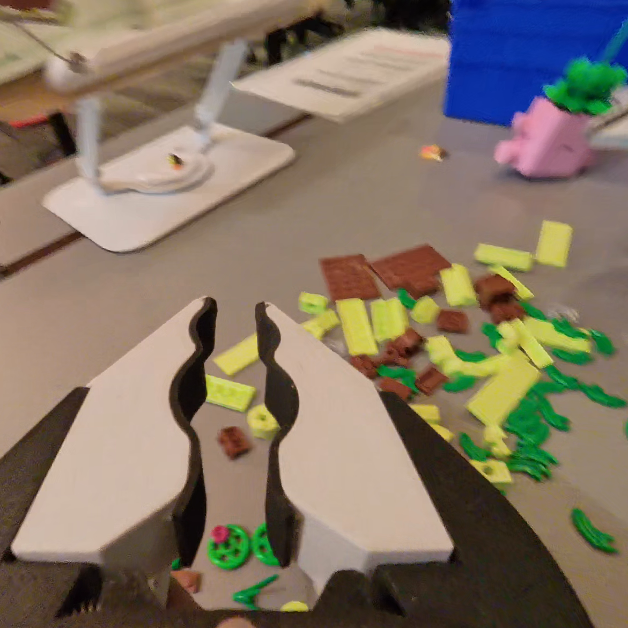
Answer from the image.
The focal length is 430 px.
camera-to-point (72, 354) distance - 26.9 centimetres
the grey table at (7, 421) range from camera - 22.9 centimetres
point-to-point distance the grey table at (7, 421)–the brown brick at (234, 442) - 14.3 centimetres
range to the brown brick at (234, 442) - 21.7 centimetres
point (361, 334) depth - 27.5 centimetres
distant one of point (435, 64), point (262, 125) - Point (435, 64)
